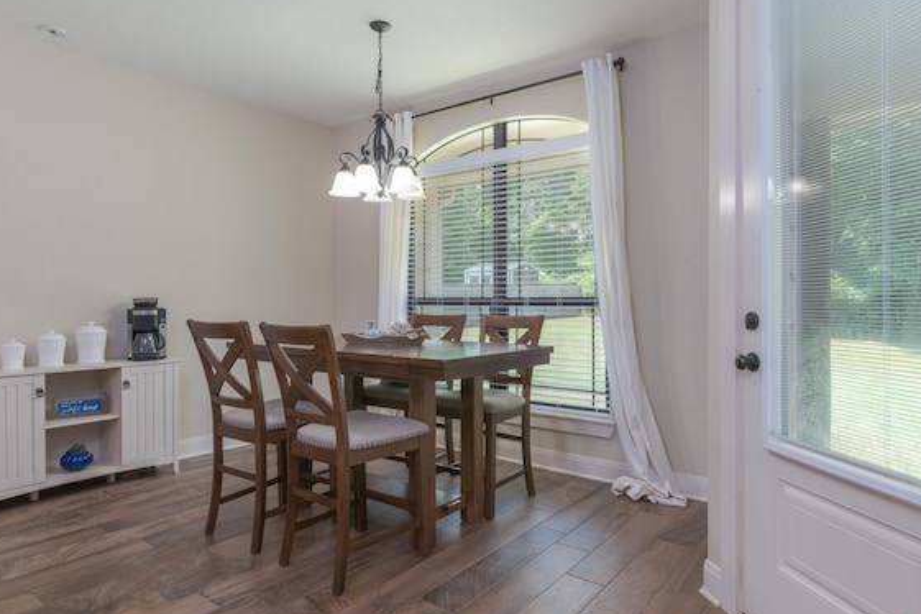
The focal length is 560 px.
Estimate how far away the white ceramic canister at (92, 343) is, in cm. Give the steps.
Edge pixels: (90, 321), (90, 364)
Real span ≈ 25.9 cm
Span in pixels = 364 − 321 = 43 px
Depth = focal length × real span / span in pixels = 560 × 25.9 / 43 = 337.3 cm
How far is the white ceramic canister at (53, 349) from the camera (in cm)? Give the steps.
Edge pixels: (52, 329), (51, 367)
Real span ≈ 21.7 cm
Span in pixels = √((52 − 51)² + (367 − 329)²) = 38 px
Depth = focal length × real span / span in pixels = 560 × 21.7 / 38 = 319.8 cm
